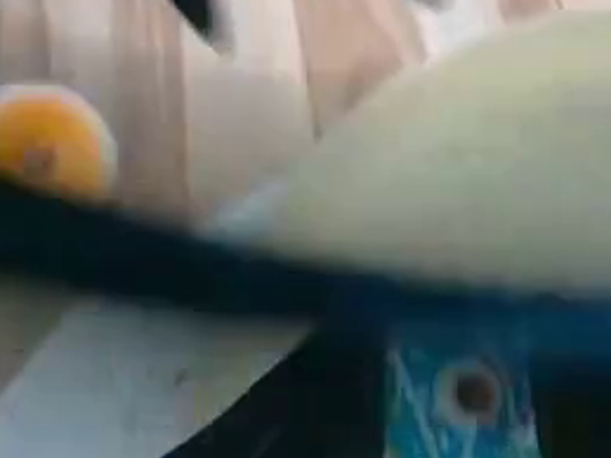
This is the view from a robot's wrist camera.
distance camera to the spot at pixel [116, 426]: 230 millimetres
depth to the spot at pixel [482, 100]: 207 millimetres
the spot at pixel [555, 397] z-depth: 94 millimetres
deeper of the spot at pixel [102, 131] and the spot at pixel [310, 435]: the spot at pixel [102, 131]
